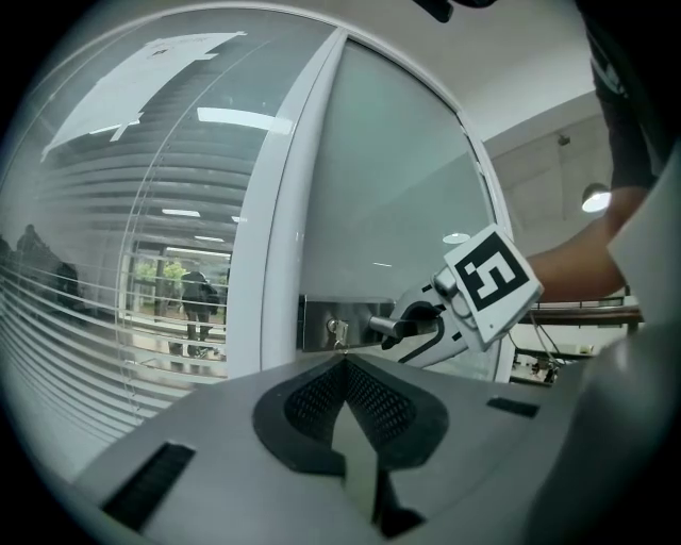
which nearer the spot at pixel (x=272, y=280) vs the spot at pixel (x=400, y=178): The spot at pixel (x=272, y=280)
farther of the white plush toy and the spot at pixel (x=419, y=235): Not in the image
pixel of the lever: (x=376, y=326)
